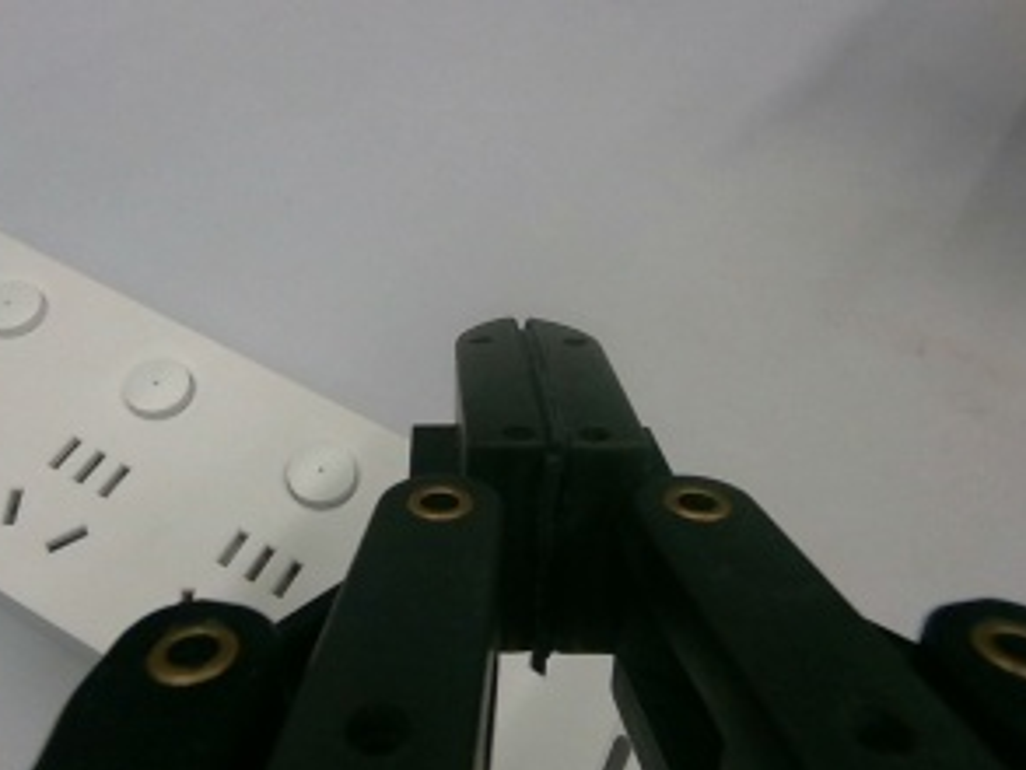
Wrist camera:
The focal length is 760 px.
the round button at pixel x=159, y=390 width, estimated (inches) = 0.6
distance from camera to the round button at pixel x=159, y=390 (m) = 0.167
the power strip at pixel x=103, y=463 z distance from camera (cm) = 15.8
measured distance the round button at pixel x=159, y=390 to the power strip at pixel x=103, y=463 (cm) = 2.0
